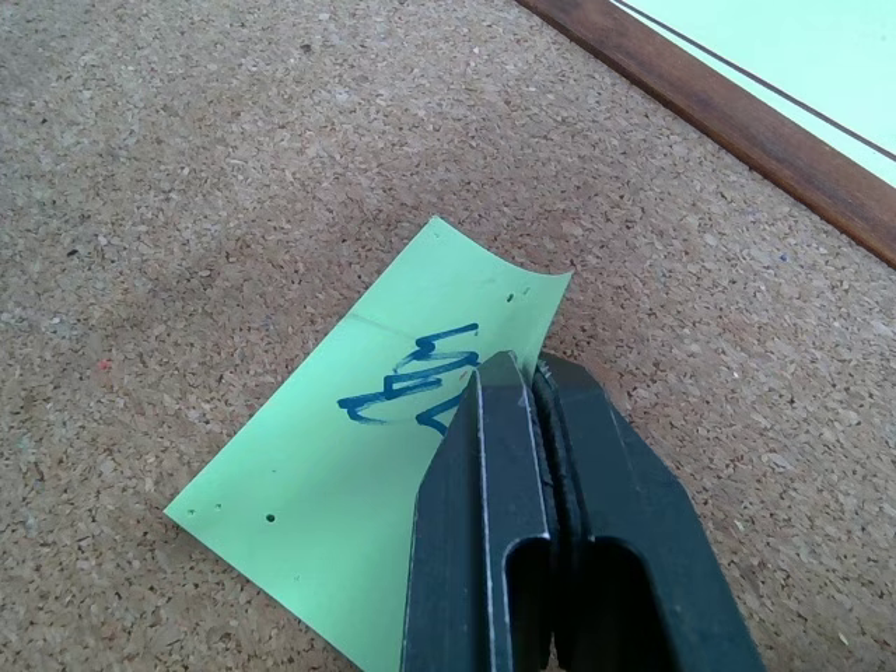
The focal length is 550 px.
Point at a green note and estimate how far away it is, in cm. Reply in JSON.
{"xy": [380, 462], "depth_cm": 9.9}
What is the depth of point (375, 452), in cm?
9.9
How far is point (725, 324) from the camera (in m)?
0.113
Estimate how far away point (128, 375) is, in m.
0.105
